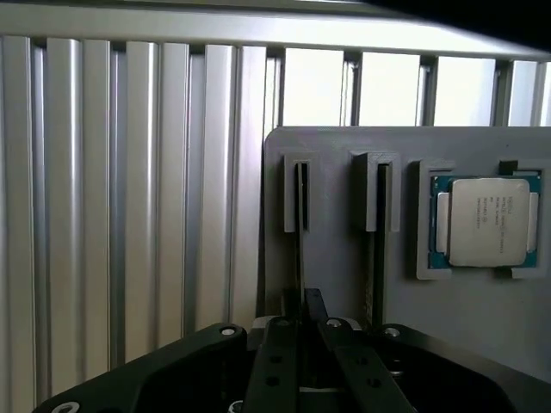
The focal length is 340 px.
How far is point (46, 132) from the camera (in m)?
0.17
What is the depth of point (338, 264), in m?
0.17
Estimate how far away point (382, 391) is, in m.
0.07
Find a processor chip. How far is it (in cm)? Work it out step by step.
Location: (488, 208)
Opposite edges: (488, 266), (490, 178)
Apparent span = √((490 - 488)² + (266 - 178)²) = 88 px
Real span ≈ 4.2 cm
Depth = focal length · real span / apparent span = 340 · 4.2 / 88 = 16.2 cm
